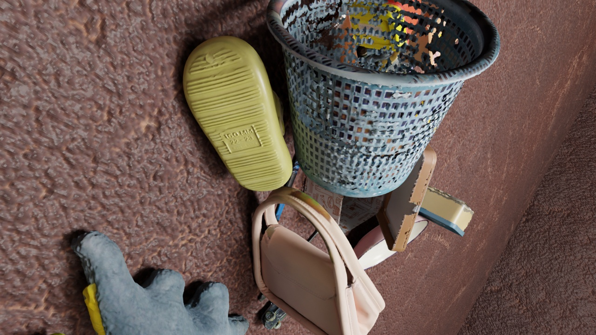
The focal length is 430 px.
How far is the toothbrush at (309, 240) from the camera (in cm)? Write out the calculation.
Opposite edges: (317, 230), (258, 300)
Real size across the view ≈ 15.7 cm
Size in pixels = √((317 − 258)² + (300 − 230)²) = 92 px
Depth = focal length × real size / size in pixels = 430 × 15.7 / 92 = 73.4 cm
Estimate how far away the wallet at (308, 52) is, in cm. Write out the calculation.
Opposite edges: (304, 0), (335, 107)
Real size across the view ≈ 15.1 cm
Size in pixels = √((335 − 304)² + (107 − 0)²) = 111 px
Depth = focal length × real size / size in pixels = 430 × 15.1 / 111 = 58.5 cm
